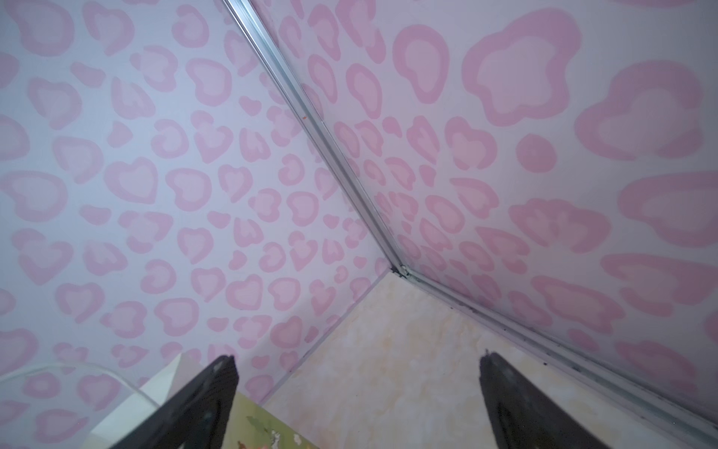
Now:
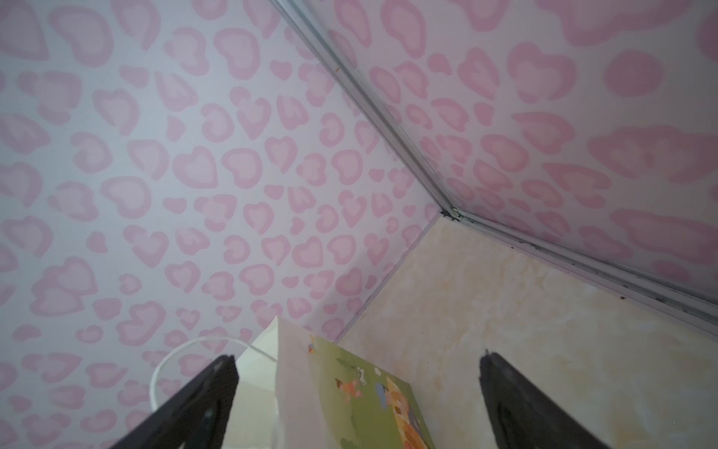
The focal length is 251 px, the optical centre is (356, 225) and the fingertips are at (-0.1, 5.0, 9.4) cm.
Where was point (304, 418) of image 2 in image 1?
out of view
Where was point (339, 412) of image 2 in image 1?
out of view
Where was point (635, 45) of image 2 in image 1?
[536, 130]
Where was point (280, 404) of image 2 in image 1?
out of view
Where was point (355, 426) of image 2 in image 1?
out of view
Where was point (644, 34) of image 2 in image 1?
[541, 122]
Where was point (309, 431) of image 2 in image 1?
out of view
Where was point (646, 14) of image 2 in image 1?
[541, 106]
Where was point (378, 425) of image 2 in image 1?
out of view
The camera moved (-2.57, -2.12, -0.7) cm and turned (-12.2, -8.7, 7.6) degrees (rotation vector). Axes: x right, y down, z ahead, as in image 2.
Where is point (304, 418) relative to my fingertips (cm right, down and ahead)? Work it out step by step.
Match in image 1: out of view, so can't triangulate
Estimated depth: about 22.4 cm
Right of the camera: about -4.7 cm
Down from the camera: about 16.1 cm
Offset = (right, down, depth) - fingertips = (-4.7, 16.1, 22.4) - (-0.1, 5.0, 9.4) = (-4.6, 11.1, 13.0) cm
Would closing now pinch that exact spot? no
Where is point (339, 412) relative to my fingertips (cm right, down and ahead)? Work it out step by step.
Match in image 1: out of view, so can't triangulate
Estimated depth: about 26.0 cm
Right of the camera: about -1.8 cm
Down from the camera: about 18.2 cm
Offset = (right, down, depth) - fingertips = (-1.8, 18.2, 26.0) - (-0.1, 5.0, 9.4) = (-1.7, 13.2, 16.6) cm
Would closing now pinch that exact spot? no
